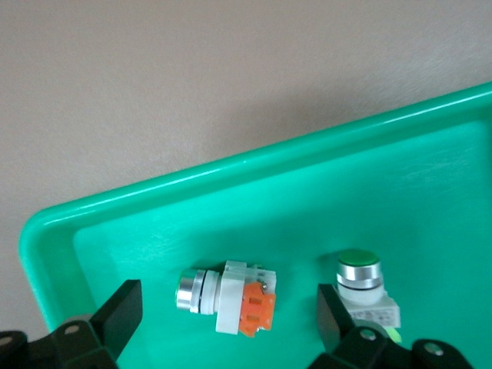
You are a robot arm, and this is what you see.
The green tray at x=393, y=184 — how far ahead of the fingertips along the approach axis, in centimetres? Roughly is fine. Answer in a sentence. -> Depth-wise, along the approach, the green tray at x=393, y=184 lies in front of the fingers by 4 centimetres.
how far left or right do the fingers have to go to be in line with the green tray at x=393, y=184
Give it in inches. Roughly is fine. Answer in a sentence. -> In the left-right direction, the green tray at x=393, y=184 is displaced from the claw by 4 inches right.
